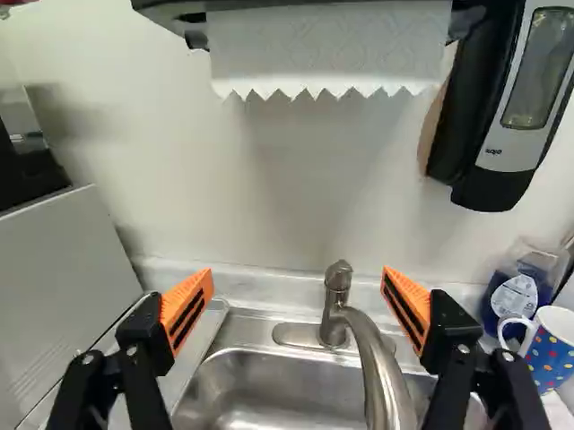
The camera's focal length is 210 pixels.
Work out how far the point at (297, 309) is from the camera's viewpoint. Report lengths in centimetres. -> Around 53.3 cm.
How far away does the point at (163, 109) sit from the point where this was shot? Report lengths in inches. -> Roughly 15.6 in from the viewpoint.
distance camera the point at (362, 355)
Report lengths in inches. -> Somewhere near 9.6 in.
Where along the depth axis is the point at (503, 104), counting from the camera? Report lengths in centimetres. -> Estimated at 24.6 cm.
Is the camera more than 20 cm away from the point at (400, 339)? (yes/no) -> yes
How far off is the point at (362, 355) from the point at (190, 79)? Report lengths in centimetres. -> They're about 49.2 cm apart.
